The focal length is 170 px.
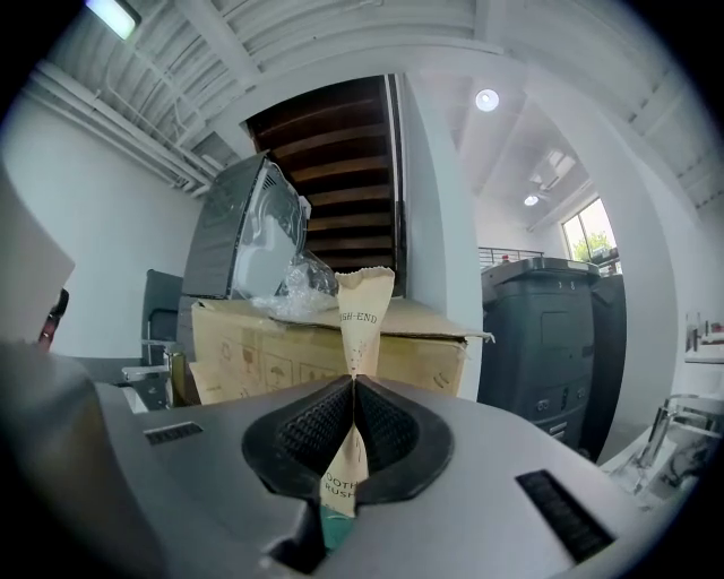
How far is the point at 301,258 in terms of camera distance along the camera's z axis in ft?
1.380

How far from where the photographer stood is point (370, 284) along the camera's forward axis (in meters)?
0.131

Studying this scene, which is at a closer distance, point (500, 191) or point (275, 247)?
point (275, 247)

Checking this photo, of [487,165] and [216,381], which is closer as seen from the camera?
[216,381]

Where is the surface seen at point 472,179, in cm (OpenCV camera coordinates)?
(217.3, -216.1, 268.4)

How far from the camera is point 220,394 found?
0.249 meters

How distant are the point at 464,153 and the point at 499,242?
185.3 centimetres

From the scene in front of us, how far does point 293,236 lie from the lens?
3.371 ft

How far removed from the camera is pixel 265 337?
0.686 ft

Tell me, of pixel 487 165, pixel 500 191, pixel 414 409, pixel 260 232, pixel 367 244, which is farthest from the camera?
pixel 500 191

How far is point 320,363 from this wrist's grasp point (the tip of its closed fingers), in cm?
9.7

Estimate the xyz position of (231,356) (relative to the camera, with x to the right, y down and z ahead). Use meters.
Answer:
(-0.217, 0.113, 0.232)

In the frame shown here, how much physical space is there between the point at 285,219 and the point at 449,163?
35.61 inches

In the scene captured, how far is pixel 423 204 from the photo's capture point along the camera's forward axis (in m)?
0.691

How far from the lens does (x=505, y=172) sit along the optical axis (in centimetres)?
221.0

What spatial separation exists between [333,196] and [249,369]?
5.705 feet

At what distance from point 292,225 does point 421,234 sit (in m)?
0.782

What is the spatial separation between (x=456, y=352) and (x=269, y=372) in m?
0.237

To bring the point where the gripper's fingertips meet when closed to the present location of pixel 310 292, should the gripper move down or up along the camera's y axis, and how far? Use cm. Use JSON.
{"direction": "up", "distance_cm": 4.5}

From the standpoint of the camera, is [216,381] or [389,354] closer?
[389,354]

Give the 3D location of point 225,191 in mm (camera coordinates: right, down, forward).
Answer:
(-768, -548, 735)

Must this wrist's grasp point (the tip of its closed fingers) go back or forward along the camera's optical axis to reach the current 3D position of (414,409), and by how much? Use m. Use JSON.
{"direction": "back", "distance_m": 0.042}

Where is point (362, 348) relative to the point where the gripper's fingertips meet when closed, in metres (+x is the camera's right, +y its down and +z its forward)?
(0.007, -0.013, 0.004)

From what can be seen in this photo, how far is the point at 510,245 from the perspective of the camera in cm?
280.9

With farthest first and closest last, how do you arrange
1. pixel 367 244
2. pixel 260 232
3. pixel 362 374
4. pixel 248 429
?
pixel 367 244, pixel 260 232, pixel 362 374, pixel 248 429

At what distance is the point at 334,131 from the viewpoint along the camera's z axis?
46.07 inches

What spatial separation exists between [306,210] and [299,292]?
101.8 centimetres
